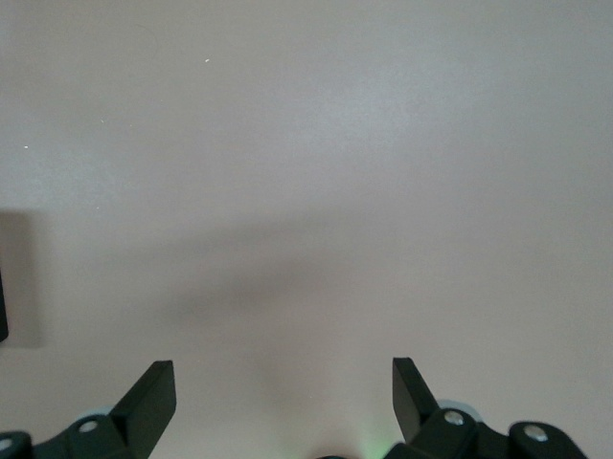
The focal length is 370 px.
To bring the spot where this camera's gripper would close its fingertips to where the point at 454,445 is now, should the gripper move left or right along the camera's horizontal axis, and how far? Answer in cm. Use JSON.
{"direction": "right", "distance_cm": 4.8}

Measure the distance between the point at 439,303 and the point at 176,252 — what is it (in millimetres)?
463

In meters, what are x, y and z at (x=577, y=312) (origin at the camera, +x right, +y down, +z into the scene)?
(0.463, 0.141, 0.634)

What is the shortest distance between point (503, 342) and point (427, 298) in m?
0.160

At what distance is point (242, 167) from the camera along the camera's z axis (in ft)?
1.998

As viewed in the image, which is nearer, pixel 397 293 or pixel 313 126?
pixel 313 126

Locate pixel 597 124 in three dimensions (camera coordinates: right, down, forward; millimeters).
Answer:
(451, -167, 575)

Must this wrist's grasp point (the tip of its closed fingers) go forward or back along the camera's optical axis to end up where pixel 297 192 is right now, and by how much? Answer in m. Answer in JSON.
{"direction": "forward", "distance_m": 0.450}

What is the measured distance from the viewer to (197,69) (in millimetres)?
581

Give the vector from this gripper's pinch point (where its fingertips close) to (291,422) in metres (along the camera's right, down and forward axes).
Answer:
(-0.022, 0.302, 0.532)

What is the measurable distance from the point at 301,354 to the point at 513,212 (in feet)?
1.434

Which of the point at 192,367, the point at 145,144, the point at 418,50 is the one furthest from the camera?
the point at 192,367

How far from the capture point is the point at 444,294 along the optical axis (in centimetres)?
63.7

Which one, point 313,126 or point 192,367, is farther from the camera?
point 192,367

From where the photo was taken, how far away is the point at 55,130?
607 mm

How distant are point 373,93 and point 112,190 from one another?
1.508ft

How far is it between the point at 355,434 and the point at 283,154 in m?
0.535

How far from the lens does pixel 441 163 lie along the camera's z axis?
596 millimetres

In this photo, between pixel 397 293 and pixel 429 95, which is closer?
pixel 429 95

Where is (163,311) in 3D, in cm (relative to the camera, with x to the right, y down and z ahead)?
(-26.1, 14.4, 66.1)

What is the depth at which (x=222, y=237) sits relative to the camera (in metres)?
0.633

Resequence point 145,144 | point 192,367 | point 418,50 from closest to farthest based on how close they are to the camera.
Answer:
point 418,50
point 145,144
point 192,367

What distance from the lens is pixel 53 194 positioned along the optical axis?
629 mm

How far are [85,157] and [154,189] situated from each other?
12.6cm

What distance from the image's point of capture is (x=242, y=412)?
694 millimetres

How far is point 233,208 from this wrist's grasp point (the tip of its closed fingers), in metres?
0.483

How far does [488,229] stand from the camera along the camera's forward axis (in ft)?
2.011
